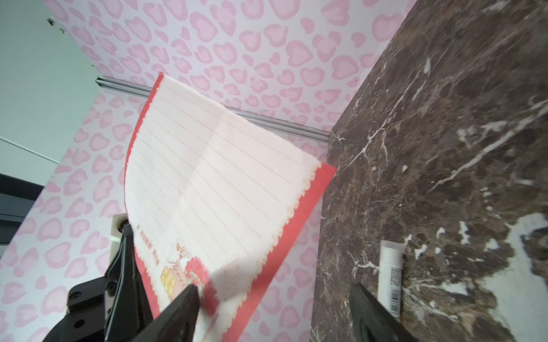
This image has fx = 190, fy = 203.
Question: Judging from the image, how far is the white glue stick located at [391, 278] from point [500, 217]? [millimeters] A rough figure will do.
Answer: The distance is about 128 mm.

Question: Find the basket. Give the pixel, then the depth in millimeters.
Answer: I don't see the basket anywhere in the frame.

Question: ok so point [474, 151] and point [207, 197], which one is further away from the camera in this shot
Answer: Point [474, 151], I'd say.

